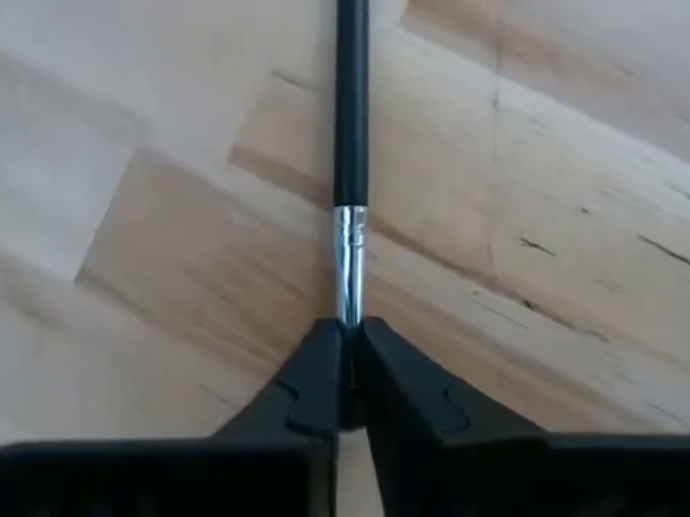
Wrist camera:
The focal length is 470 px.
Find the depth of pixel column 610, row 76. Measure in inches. It's 3.3 in away.
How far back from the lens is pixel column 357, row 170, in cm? The depth is 8.1 cm.
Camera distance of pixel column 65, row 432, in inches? 3.3 in from the camera.
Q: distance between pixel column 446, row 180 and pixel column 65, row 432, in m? About 0.085 m apart.
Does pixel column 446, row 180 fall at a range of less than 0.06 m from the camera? Nope.
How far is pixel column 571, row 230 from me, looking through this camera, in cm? Maybe 8.6 cm.
